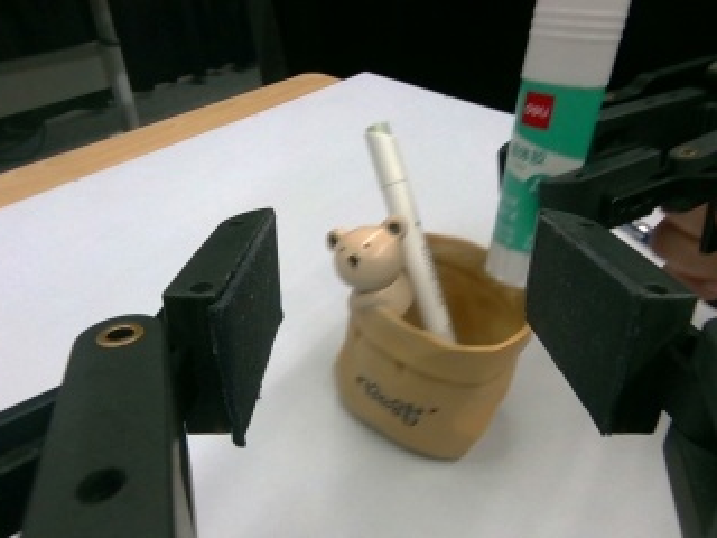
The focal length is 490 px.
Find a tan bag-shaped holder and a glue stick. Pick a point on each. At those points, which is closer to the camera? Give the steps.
Tan bag-shaped holder: at (424, 386), depth ≈ 19.3 cm
Glue stick: at (576, 25), depth ≈ 13.8 cm
Comparison: 13.8 < 19.3
Answer: glue stick
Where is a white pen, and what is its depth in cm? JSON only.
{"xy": [384, 151], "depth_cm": 21.3}
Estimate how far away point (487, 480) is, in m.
0.22
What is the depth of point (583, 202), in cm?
15.4
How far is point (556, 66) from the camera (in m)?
0.14
